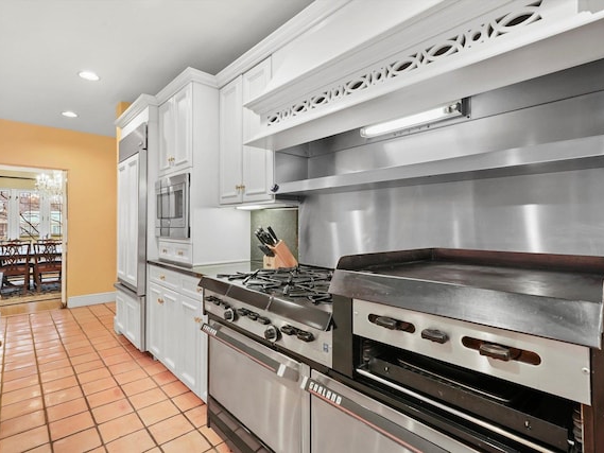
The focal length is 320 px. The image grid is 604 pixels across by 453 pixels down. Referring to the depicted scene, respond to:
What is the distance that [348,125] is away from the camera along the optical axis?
5.51 ft

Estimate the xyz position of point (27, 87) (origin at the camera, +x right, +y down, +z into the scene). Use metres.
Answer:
(-2.93, -1.48, 3.37)

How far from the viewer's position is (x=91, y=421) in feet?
6.81

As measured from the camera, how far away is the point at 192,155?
2.56 meters

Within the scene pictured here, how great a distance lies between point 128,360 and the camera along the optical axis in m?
3.01

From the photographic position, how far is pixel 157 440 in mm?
1897

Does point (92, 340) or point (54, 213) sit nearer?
point (92, 340)

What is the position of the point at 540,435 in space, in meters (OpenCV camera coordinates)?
(0.53, 0.46, 0.73)

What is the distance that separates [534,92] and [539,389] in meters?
1.17

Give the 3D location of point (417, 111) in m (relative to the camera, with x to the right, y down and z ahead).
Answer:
(0.52, -0.52, 1.49)

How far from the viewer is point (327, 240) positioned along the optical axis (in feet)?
7.16

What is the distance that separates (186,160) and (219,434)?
1952 mm

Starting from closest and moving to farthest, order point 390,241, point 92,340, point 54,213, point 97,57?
point 390,241 < point 97,57 < point 92,340 < point 54,213

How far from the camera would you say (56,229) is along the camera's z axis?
360 inches

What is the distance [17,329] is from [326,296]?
14.5 feet

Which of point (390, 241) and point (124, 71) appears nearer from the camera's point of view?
point (390, 241)

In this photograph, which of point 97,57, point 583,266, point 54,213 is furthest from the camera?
point 54,213

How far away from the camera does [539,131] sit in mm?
1336

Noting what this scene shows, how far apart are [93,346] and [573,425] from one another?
12.8ft

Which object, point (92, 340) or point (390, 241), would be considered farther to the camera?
point (92, 340)

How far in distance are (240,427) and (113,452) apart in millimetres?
781

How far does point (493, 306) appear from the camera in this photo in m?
0.79

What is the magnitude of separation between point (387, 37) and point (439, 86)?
28cm
